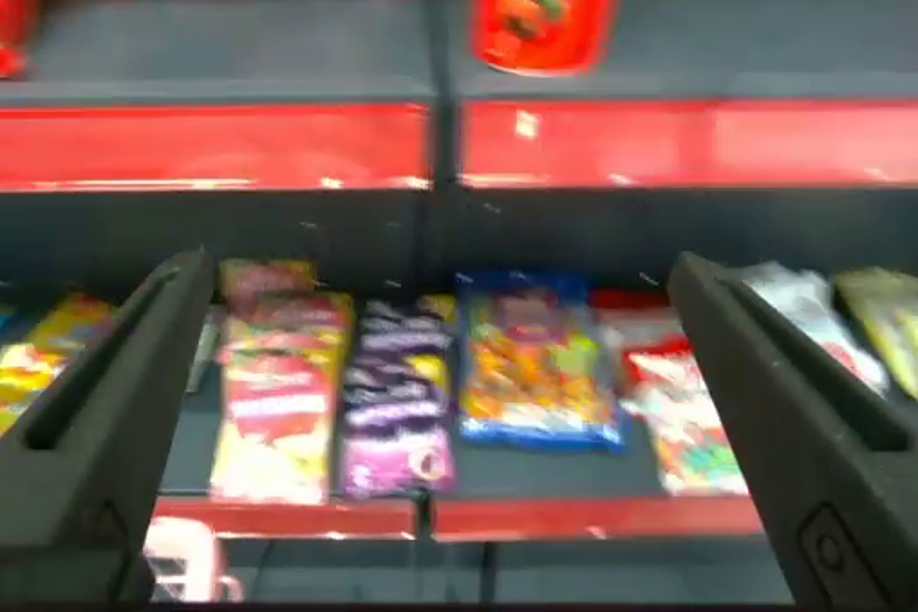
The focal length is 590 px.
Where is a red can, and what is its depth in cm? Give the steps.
Location: (548, 13)
Edges: (479, 18), (609, 18)
Apparent size = 609 - 479 = 130 px
Actual size ≈ 6.3 cm
Distance = focal length × actual size / apparent size = 590 × 6.3 / 130 = 28.6 cm
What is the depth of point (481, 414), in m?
0.591
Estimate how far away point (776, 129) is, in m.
0.275
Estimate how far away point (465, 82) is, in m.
0.286
